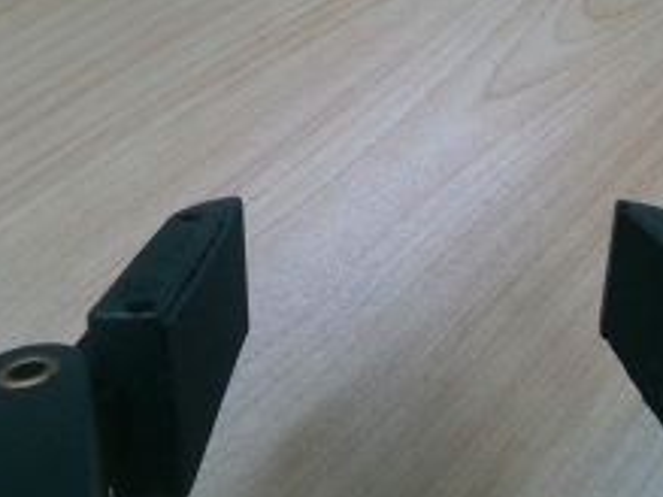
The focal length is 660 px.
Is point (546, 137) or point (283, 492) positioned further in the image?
point (546, 137)

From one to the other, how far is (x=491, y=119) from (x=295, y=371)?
8.0cm

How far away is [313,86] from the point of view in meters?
0.170

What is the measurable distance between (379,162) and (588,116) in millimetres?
56

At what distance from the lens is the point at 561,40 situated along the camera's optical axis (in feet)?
0.581

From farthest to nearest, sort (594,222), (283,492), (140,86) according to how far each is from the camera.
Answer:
(140,86) > (594,222) > (283,492)

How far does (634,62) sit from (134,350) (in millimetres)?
158

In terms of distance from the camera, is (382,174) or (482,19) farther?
(482,19)

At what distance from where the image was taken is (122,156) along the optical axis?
159 mm

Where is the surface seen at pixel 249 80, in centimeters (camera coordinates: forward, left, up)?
(17.2, 2.1, 4.4)

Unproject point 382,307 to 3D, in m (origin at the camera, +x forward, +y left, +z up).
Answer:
(0.137, -0.011, -0.012)

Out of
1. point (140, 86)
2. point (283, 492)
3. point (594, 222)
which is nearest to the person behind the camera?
point (283, 492)

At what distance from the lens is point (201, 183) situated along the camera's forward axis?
15.4 cm

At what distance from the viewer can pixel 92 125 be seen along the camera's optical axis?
164mm

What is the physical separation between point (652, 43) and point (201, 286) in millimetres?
155

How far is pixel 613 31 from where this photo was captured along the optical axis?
0.179 metres

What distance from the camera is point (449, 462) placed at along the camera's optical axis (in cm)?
12.1

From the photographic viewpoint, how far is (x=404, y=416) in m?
0.125

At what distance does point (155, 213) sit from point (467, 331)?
7.4cm

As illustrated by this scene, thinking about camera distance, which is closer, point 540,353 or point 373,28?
point 540,353

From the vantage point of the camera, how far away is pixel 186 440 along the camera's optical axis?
0.074m

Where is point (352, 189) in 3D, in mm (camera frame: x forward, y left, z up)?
(152, -5, 14)
